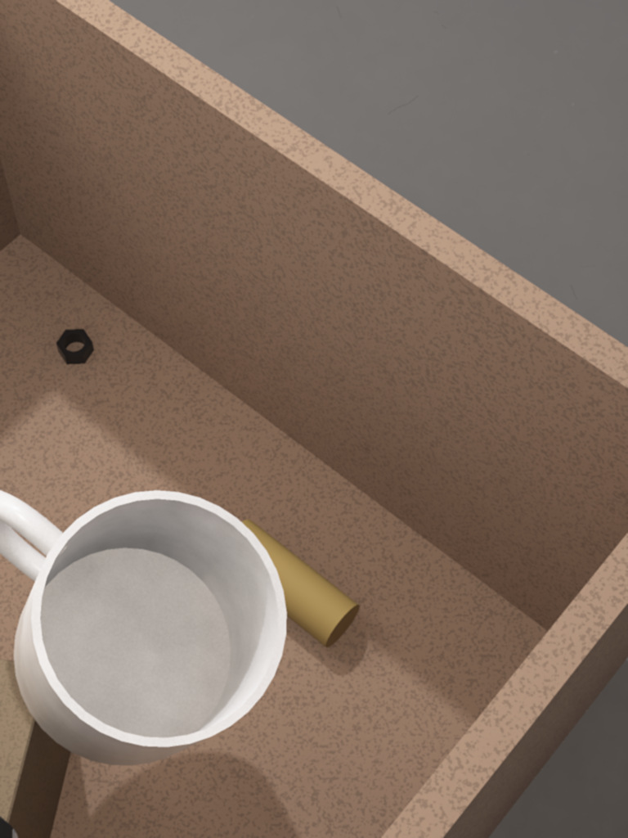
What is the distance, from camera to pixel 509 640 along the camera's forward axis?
2.249 ft

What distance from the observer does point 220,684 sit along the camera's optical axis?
0.593 meters

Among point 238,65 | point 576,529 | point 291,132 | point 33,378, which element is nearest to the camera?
point 291,132

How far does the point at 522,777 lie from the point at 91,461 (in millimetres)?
272

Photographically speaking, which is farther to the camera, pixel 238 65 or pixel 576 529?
pixel 238 65

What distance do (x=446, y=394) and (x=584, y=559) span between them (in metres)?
0.092

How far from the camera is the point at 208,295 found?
68.2 centimetres

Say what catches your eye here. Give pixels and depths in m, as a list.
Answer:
- nut (73, 338): 0.757 m

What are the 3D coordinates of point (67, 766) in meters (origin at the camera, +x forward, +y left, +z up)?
(0.652, 0.110, -0.154)

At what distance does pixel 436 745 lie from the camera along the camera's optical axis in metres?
0.661

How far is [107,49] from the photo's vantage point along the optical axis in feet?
1.911

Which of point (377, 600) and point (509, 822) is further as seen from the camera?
point (377, 600)

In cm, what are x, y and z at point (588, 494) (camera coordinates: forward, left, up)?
(57.1, -10.7, -2.9)

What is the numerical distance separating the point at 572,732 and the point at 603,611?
224 millimetres

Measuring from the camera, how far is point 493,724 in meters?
0.443

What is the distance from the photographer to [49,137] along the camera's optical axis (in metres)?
0.679

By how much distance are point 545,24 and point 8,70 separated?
361mm

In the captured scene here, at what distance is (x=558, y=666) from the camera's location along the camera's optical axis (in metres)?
0.452
